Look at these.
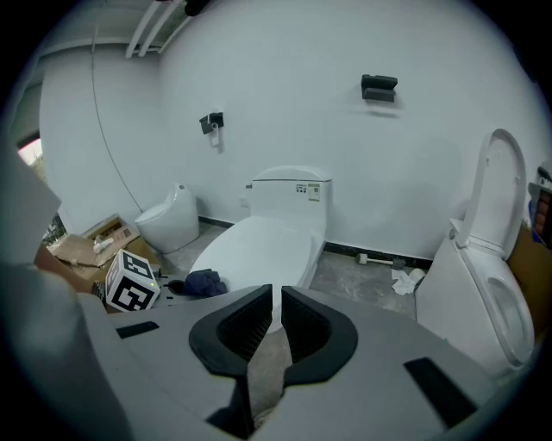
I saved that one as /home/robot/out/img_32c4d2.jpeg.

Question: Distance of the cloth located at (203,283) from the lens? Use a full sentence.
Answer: The cloth located at (203,283) is at a depth of 22.5 cm.

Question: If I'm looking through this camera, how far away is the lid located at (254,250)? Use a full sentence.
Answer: The lid located at (254,250) lies at roughly 40.7 cm from the camera.

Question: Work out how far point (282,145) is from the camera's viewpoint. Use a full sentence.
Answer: By my estimate, point (282,145) is 75.3 cm from the camera.

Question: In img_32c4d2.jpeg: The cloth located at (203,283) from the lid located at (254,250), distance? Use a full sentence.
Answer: The direct distance between the cloth located at (203,283) and the lid located at (254,250) works out to 19.9 cm.

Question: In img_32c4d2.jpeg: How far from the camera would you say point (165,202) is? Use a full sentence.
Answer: By my estimate, point (165,202) is 108.6 cm from the camera.

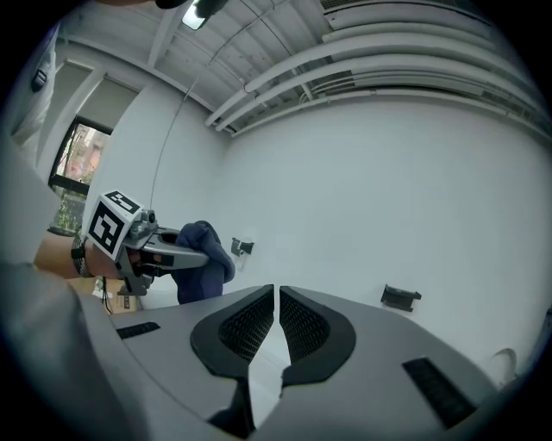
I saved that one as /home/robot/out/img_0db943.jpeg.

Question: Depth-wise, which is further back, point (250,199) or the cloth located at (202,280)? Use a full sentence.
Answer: Given point (250,199) and the cloth located at (202,280), the farther one from the lens is point (250,199).

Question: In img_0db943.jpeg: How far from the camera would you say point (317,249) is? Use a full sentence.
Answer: The range from the camera to point (317,249) is 76.9 cm.

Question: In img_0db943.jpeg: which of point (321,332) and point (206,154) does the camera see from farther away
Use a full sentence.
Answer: Comparing point (321,332) with point (206,154), the object at greater depth is point (206,154).

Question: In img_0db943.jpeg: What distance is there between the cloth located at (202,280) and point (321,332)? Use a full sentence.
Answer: The distance of the cloth located at (202,280) from point (321,332) is about 19.9 cm.

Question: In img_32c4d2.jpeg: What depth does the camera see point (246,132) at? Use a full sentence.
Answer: By my estimate, point (246,132) is 79.9 cm from the camera.

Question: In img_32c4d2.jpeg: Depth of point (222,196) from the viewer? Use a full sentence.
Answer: Point (222,196) lies at roughly 122.1 cm from the camera.

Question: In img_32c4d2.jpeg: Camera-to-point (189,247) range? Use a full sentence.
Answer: The camera is separated from point (189,247) by 115.6 cm.

